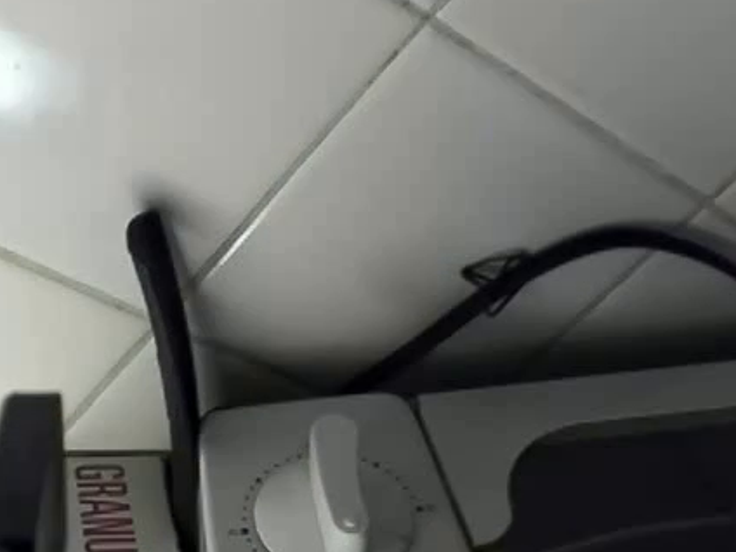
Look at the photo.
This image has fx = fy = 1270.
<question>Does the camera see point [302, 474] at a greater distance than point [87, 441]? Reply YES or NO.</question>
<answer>NO</answer>
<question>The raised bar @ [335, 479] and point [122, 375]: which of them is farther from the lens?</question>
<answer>Point [122, 375]</answer>
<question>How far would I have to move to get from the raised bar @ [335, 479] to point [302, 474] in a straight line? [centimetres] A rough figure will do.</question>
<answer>2 cm</answer>
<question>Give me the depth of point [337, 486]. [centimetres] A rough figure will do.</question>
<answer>31 cm</answer>
